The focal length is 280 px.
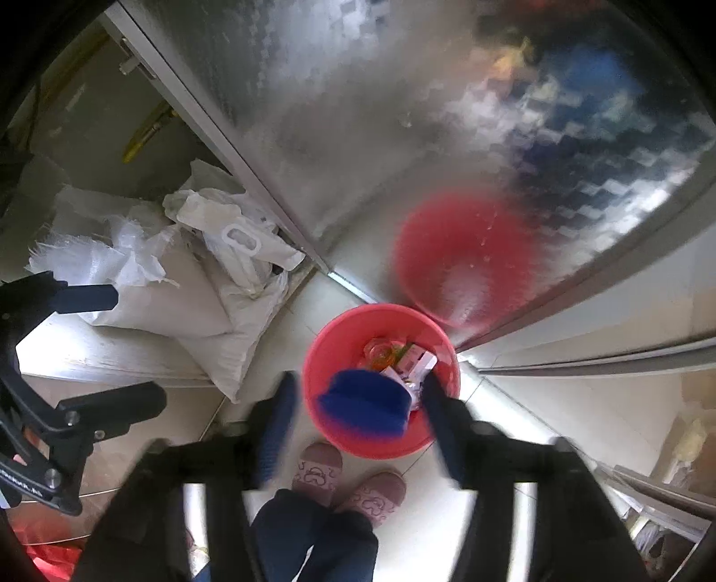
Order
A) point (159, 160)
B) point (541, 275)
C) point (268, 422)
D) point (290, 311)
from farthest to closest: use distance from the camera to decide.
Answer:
point (290, 311) → point (159, 160) → point (541, 275) → point (268, 422)

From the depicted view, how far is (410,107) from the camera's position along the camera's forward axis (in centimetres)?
7.5

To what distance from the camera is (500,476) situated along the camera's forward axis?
50 millimetres

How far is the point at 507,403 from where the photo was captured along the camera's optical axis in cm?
47.1

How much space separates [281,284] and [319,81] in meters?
0.423

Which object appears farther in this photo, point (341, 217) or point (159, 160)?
point (159, 160)

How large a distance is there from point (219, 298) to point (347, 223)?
1.104ft

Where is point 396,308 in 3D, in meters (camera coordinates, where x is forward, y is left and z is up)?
(0.327, -0.044, -0.004)

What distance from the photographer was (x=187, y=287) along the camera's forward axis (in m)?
0.373

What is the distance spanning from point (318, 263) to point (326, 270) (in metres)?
0.042

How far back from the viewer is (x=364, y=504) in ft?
1.406

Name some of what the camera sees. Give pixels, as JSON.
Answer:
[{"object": "red bin", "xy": [441, 371]}, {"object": "blue disc", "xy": [365, 405]}]

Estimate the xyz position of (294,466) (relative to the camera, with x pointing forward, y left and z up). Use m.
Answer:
(0.508, 0.142, -0.353)

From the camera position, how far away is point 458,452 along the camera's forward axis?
65mm

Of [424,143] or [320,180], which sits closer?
[424,143]

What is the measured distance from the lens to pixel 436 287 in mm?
229

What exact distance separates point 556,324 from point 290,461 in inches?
23.15

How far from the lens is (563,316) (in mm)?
97
